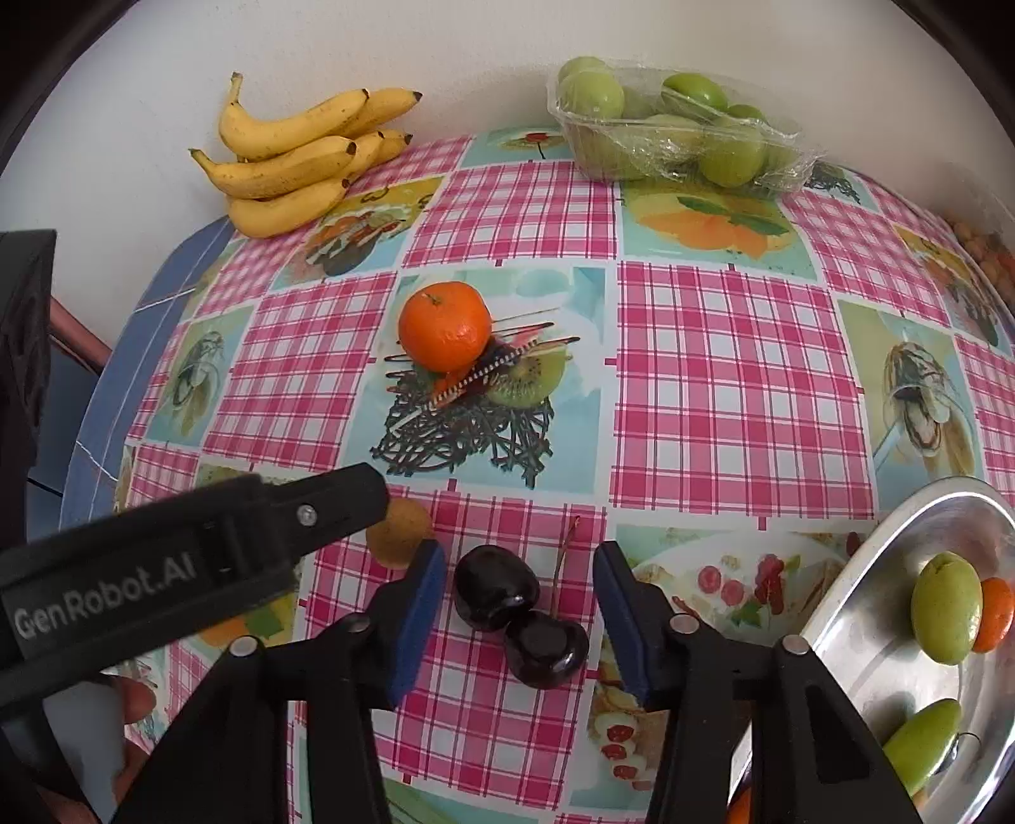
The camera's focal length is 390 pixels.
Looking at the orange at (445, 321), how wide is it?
39 mm.
